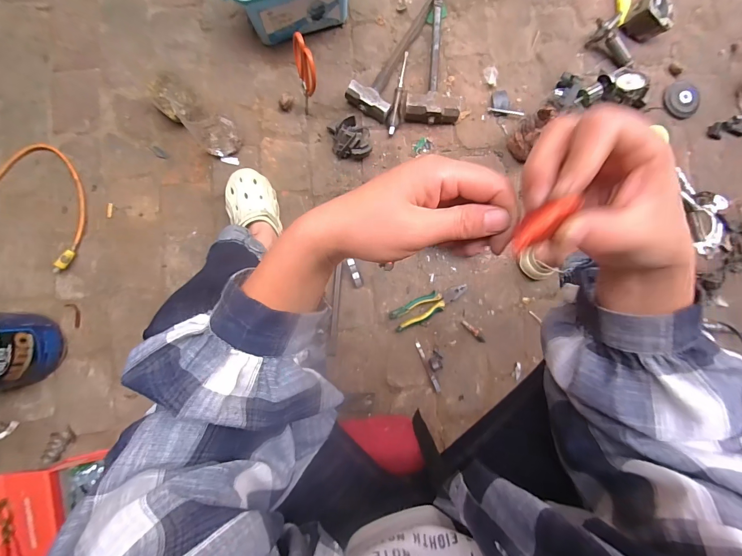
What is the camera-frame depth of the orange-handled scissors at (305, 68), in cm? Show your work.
Opposite edges: (292, 36), (308, 112)
Real size across the view ≈ 17.2 cm
Apparent size = √((308 − 292)² + (112 − 36)²) = 78 px
Focal length ≈ 340 px
Depth = focal length × real size / apparent size = 340 × 17.2 / 78 = 75.0 cm
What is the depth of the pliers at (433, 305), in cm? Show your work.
Opposite edges: (395, 319), (465, 284)
Real size across the view ≈ 18.8 cm
Apparent size = √((465 − 395)² + (319 − 284)²) = 78 px
Depth = focal length × real size / apparent size = 340 × 18.8 / 78 = 81.9 cm
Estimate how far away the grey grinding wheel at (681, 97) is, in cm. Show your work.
Opposite edges: (681, 80), (681, 119)
Real size across the view ≈ 9.6 cm
Apparent size = 119 − 80 = 39 px
Depth = focal length × real size / apparent size = 340 × 9.6 / 39 = 83.7 cm
